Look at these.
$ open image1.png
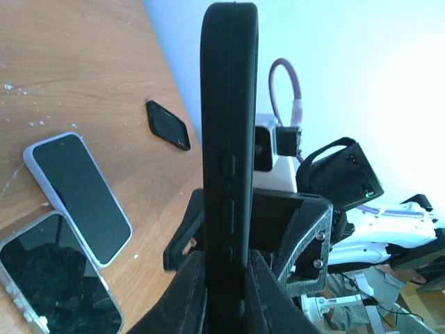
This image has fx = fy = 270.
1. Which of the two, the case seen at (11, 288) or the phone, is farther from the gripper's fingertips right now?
The phone
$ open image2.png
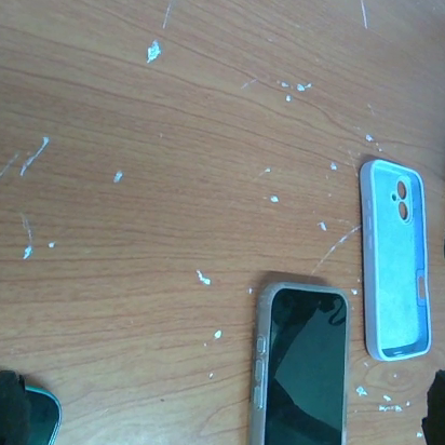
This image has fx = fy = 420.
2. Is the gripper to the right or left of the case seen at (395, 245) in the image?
Left
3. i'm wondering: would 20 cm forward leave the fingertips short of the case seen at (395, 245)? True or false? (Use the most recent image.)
True
